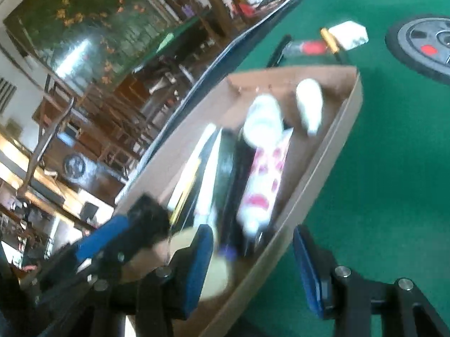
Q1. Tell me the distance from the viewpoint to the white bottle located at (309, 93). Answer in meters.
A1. Around 0.198 m.

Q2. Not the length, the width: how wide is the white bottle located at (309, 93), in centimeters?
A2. Approximately 2.4 cm.

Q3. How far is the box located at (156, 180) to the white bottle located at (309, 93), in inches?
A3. Close to 8.5 in.

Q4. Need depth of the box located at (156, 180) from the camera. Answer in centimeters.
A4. Approximately 27.4 cm.

